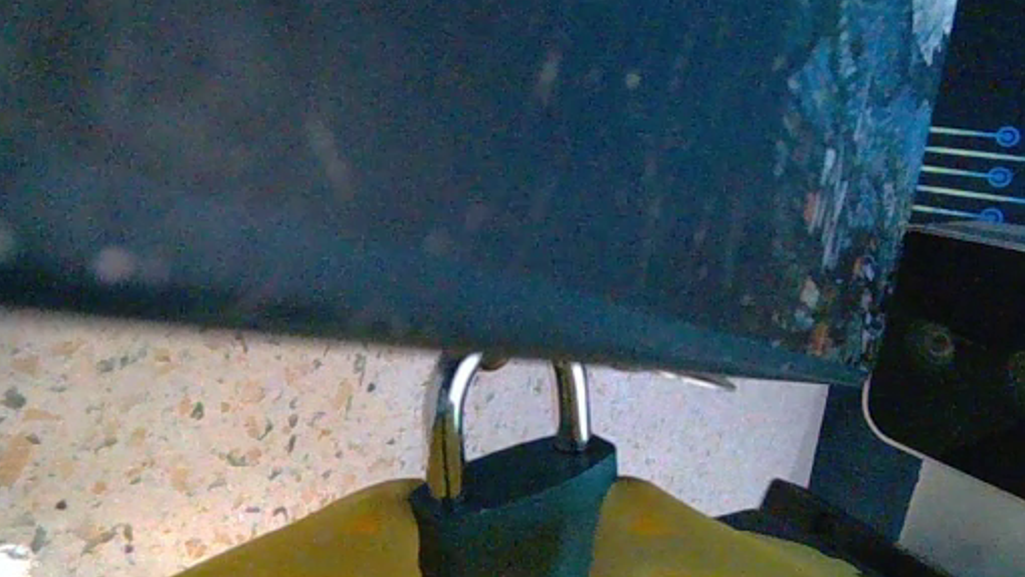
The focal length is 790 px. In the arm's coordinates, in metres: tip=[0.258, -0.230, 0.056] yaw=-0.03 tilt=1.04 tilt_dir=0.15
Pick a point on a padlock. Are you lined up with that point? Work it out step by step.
Padlock: pixel (505, 517)
Where the gripper would land if it went straight down: (241, 421)
Gap right in the image ~ -0.009 m (as if seen from straight overhead; perspective puts the point's pixel right of the landing spot)
Gap up in the image ~ 0.010 m (as if seen from straight overhead; perspective puts the point's pixel below the landing spot)
Image right, in the arm's axes = (cos(yaw), sin(yaw)) = (cos(-0.03), sin(-0.03)) = (1.000, -0.030)
Image up, in the arm's axes = (-sin(yaw), cos(yaw)) = (0.030, 1.000)
Move = gap right * image right + gap up * image up = -0.009 * (1.000, -0.030) + 0.010 * (0.030, 1.000) = (-0.009, 0.010) m
Goal = tip + move = (0.258, -0.230) + (-0.009, 0.010) = (0.249, -0.220) m
Distance to move = sqrt((-0.009)**2 + 0.010**2) = 0.013 m
Lined up (within 0.02 m)? 0.013 < 0.02, so yes
